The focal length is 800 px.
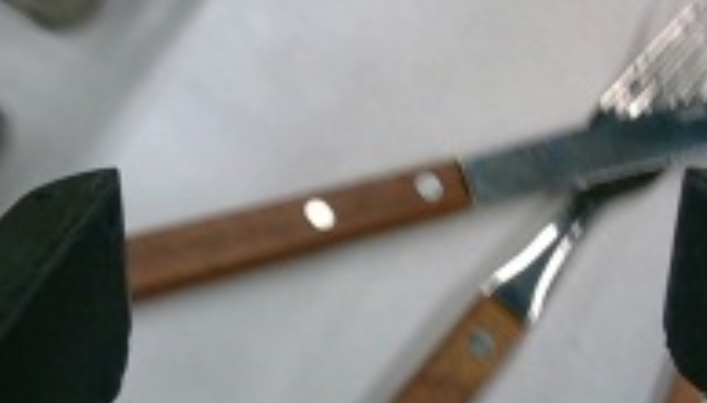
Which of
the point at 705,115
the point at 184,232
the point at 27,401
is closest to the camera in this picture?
the point at 27,401

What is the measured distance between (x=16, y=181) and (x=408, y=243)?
99 mm

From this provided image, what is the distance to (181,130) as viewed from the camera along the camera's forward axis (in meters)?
0.203

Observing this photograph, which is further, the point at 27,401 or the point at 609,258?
the point at 609,258

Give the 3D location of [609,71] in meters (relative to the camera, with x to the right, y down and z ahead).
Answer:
(0.070, -0.036, 0.219)

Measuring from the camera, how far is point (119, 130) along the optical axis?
20.2cm

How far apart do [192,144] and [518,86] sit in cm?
8.8

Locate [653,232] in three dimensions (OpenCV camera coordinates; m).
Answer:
(0.077, 0.008, 0.207)

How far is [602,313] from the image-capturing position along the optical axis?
19.9 centimetres

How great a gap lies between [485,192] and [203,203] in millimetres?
70

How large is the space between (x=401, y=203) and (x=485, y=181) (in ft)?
0.075

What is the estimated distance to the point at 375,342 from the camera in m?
0.193

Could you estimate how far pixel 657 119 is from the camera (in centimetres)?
20.8

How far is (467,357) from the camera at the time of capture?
181mm

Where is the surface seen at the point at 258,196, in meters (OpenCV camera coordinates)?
(-0.024, -0.002, 0.200)

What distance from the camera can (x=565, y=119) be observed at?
0.701ft

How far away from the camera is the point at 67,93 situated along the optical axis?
0.667ft

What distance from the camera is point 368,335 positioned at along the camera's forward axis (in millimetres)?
193

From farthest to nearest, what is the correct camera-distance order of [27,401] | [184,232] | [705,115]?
1. [705,115]
2. [184,232]
3. [27,401]

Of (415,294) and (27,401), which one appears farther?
(415,294)

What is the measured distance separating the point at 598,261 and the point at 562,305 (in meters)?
0.015

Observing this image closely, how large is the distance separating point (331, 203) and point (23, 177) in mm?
77
